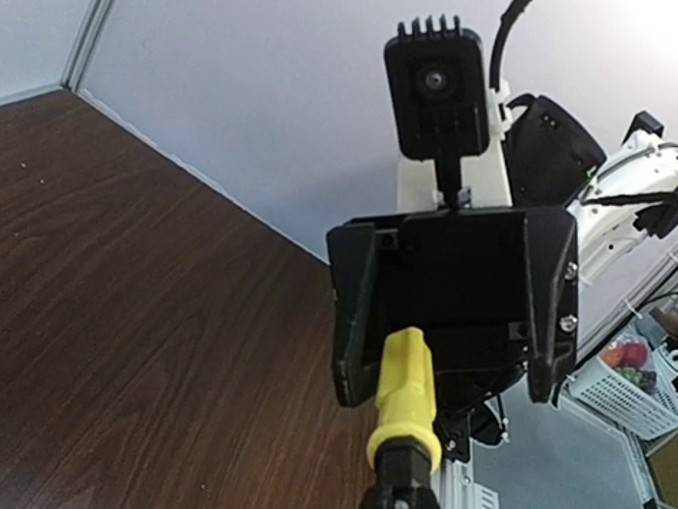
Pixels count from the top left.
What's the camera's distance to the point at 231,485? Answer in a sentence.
That's 0.364 m.
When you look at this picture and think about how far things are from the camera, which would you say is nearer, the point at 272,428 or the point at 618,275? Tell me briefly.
The point at 272,428, by the look of it.
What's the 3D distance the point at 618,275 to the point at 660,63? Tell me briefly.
Close to 0.353 m.
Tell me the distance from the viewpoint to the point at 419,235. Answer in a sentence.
That's 0.193 m.
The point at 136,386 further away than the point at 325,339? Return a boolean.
False
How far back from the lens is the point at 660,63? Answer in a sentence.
The depth is 0.553 m.
